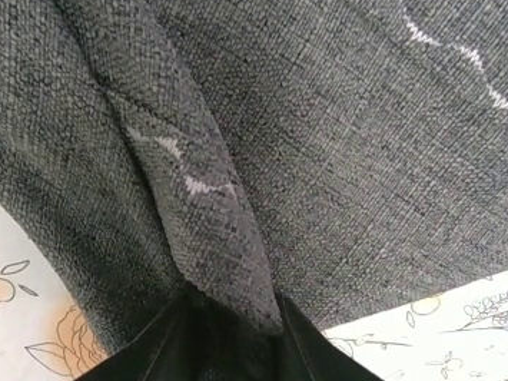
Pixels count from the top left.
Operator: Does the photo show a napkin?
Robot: yes
